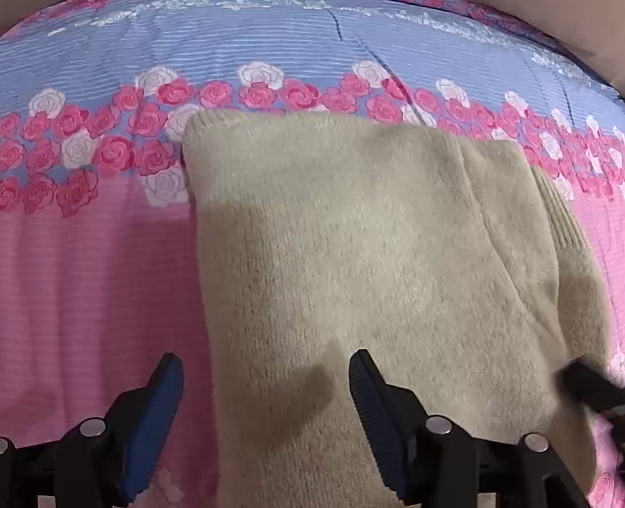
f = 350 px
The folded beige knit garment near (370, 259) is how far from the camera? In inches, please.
Around 6.3 inches.
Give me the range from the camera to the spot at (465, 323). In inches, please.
Depth: 6.3 inches.
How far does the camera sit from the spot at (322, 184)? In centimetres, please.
Looks like 17.7 centimetres.
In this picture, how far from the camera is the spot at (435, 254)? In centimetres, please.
17.2 centimetres.
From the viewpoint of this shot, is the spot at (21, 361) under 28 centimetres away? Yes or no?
Yes.
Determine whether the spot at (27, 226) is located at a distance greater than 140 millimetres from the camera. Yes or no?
Yes.
